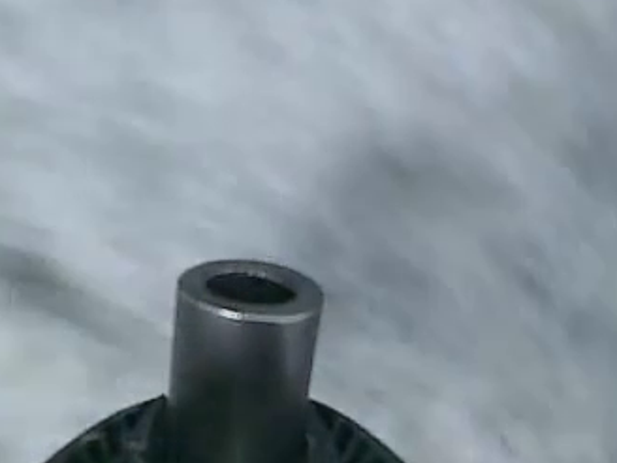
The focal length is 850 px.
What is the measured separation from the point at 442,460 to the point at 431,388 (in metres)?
0.014

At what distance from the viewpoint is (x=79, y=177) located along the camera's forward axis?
0.140 meters

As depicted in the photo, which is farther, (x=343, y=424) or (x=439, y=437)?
(x=439, y=437)

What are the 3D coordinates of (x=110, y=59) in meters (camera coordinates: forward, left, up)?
(0.136, 0.031, 0.027)

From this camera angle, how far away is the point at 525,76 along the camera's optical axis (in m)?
0.139

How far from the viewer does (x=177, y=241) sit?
14.3 centimetres

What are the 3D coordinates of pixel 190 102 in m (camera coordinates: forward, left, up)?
(0.138, 0.019, 0.021)

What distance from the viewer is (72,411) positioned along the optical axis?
14.7 cm

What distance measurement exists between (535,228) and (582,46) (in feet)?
0.098

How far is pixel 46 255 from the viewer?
142mm

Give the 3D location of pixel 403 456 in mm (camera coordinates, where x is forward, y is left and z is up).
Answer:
(152, -17, -41)

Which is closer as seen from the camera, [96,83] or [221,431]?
[221,431]

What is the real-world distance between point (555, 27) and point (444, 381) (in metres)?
0.061

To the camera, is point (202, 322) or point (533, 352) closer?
point (202, 322)

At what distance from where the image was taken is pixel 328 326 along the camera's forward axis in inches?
5.77

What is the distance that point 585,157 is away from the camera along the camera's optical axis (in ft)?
0.466

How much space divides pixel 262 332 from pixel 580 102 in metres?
0.071

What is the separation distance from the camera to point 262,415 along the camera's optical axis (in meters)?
0.104

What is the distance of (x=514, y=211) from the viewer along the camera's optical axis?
0.471 ft

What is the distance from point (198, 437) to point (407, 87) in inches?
2.61
